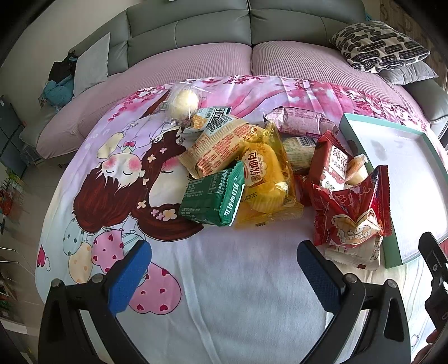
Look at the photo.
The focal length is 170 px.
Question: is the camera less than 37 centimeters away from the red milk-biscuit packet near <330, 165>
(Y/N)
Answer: Y

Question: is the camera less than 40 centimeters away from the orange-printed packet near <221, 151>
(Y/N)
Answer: Y

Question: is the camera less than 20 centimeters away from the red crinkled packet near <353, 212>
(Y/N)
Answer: Y

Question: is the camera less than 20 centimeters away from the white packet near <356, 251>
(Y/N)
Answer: Y

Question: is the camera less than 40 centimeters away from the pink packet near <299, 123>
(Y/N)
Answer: Y

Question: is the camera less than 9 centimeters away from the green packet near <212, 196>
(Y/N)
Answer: N

